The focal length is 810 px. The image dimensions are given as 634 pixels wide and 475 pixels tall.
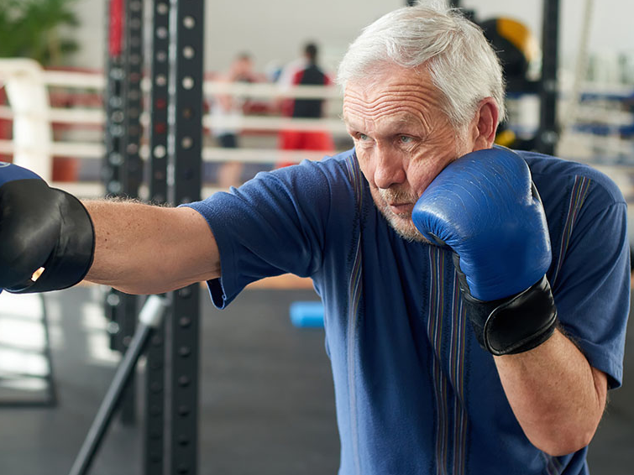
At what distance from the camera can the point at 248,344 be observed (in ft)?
14.5

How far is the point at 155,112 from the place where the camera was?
2290 mm

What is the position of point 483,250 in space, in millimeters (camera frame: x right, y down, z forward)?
(215, 17, 1057)

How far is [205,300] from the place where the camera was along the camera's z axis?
5.62 meters

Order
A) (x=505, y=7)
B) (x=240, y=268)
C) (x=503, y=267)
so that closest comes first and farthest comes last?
1. (x=503, y=267)
2. (x=240, y=268)
3. (x=505, y=7)

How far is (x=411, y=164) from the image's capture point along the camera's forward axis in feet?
4.00

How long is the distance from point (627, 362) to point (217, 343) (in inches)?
84.6

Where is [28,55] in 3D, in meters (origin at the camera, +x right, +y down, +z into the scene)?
(-4.17, -2.63, 11.59)

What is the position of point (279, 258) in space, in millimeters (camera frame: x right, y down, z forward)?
(-60, 34, 1279)

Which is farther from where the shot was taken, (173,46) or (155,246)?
(173,46)

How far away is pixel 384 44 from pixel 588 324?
51cm

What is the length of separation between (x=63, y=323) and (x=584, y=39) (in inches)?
126

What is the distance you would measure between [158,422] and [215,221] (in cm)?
144

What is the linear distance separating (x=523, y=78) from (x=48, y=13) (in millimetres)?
9737

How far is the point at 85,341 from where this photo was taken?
437cm

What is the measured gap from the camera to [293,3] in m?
13.8

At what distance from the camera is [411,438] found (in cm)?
127

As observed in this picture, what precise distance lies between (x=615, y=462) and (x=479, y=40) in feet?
7.26

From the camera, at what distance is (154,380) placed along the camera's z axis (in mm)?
2575

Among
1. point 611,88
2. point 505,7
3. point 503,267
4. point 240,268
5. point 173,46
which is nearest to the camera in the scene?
point 503,267

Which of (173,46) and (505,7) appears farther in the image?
(505,7)

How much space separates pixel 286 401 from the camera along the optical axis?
3528 mm
